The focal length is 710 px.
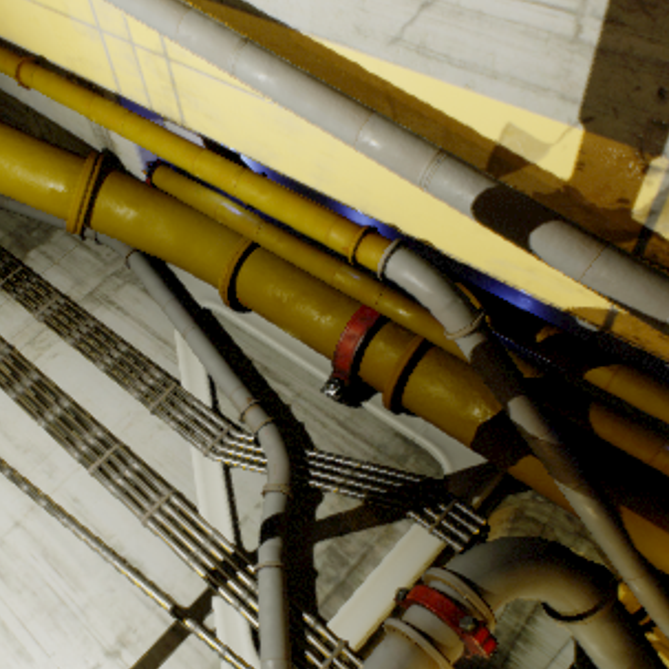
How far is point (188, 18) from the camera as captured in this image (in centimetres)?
475

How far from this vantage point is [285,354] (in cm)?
774

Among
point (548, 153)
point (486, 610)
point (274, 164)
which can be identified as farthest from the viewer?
point (274, 164)

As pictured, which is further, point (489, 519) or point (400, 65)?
point (489, 519)

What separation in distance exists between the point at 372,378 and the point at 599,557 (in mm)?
2635

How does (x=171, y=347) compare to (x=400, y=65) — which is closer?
(x=400, y=65)

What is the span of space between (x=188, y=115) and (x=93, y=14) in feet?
4.09

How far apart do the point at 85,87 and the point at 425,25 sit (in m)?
4.52

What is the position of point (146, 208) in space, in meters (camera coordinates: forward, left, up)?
(7.75, 2.11, 1.38)

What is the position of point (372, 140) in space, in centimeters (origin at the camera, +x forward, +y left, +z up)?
(435, -18, 112)

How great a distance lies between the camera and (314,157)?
18.6 ft

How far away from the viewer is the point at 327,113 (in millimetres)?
4439

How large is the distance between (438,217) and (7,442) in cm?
514

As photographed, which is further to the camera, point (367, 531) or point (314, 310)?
point (314, 310)

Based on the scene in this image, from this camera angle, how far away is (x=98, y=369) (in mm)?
7809

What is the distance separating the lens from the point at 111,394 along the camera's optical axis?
7.59m

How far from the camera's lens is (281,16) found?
16.2 feet

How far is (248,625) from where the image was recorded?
5.88 metres

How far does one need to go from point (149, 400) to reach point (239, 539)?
1862mm

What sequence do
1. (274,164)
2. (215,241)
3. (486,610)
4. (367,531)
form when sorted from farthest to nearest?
(215,241), (367,531), (274,164), (486,610)

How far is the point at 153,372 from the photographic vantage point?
298 inches

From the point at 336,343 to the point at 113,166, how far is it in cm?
357

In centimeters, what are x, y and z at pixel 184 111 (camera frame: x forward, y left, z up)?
(646, 139, 200)
